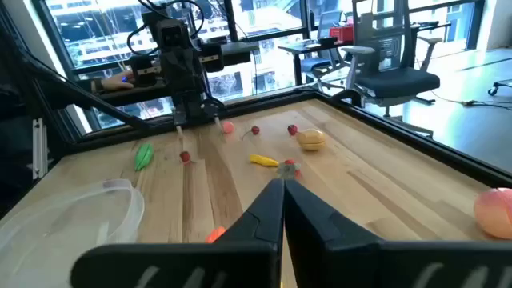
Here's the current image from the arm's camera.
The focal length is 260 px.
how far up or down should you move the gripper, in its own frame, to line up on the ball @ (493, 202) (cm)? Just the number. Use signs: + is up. -9.4
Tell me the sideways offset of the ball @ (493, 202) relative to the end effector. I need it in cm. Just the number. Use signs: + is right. +23.1
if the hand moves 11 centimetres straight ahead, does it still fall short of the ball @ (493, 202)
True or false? true
